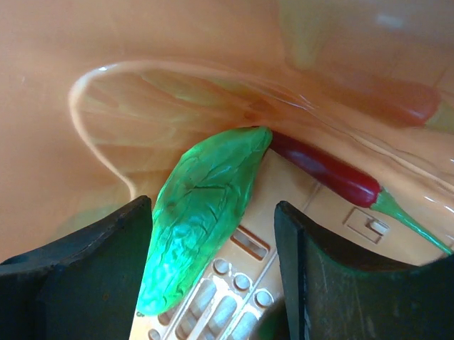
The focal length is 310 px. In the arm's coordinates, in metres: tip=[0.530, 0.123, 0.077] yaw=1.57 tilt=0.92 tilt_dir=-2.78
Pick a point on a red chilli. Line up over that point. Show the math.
Red chilli: pixel (325, 170)
Where the gripper would land: (212, 204)
Offset right in the picture: about 0.050 m
Offset up in the picture: about 0.016 m
Picture right, in the arm's axes = (cos(yaw), sin(yaw)) = (cos(1.57), sin(1.57)) = (0.001, 1.000)
Picture up, in the arm's axes = (-sin(yaw), cos(yaw)) = (-1.000, 0.001)
Move = offset right * picture right + offset up * picture up = 0.050 * (0.001, 1.000) + 0.016 * (-1.000, 0.001) = (-0.016, 0.050) m
New position = tip + move = (0.530, 0.123) + (-0.016, 0.050) = (0.514, 0.173) m
Distance to move = sqrt((-0.016)^2 + 0.050^2) = 0.052 m
Already lined up (within 0.02 m)? 0.052 >= 0.02, so no
